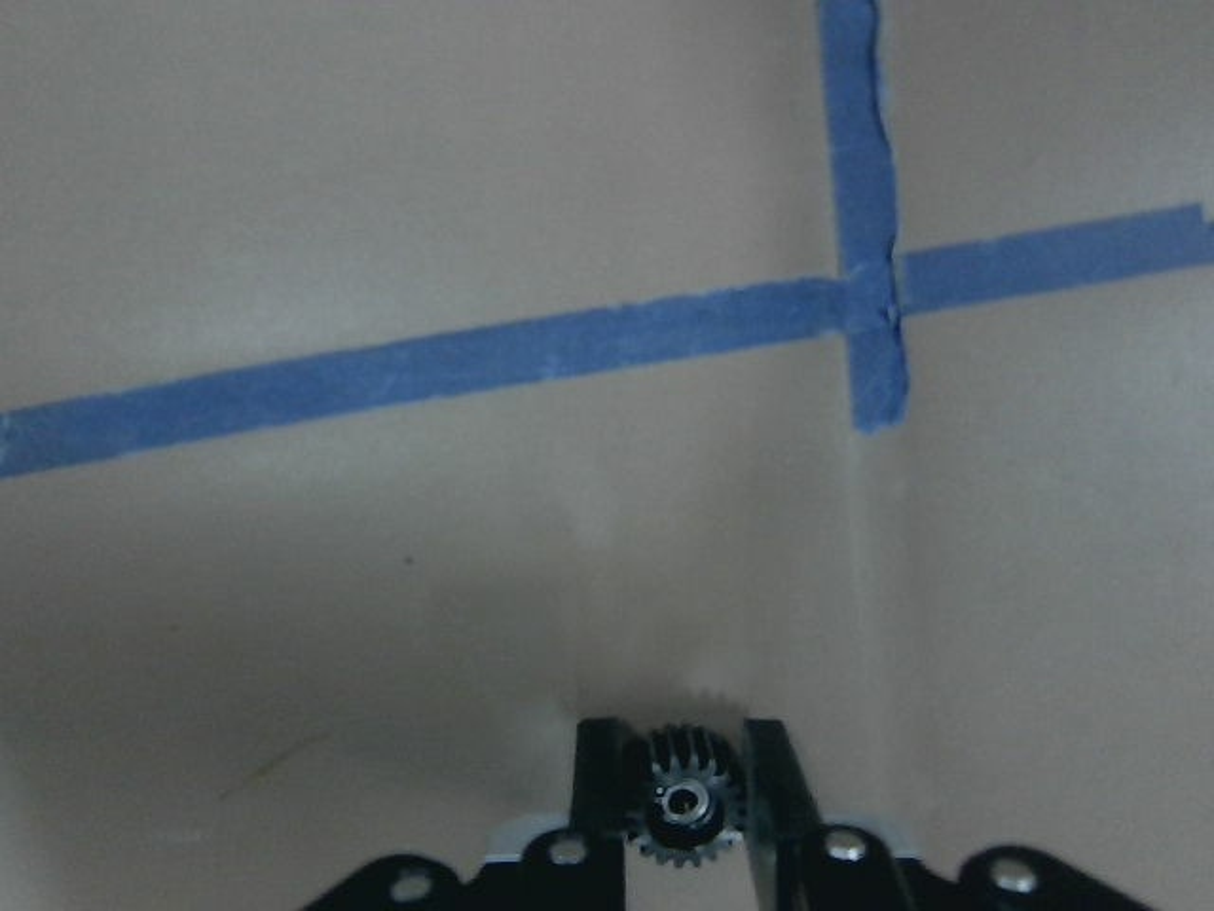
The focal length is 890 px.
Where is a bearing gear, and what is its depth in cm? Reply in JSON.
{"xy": [689, 811], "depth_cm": 15.4}
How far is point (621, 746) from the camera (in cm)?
14.8
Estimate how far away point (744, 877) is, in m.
0.173
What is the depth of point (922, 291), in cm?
14.6
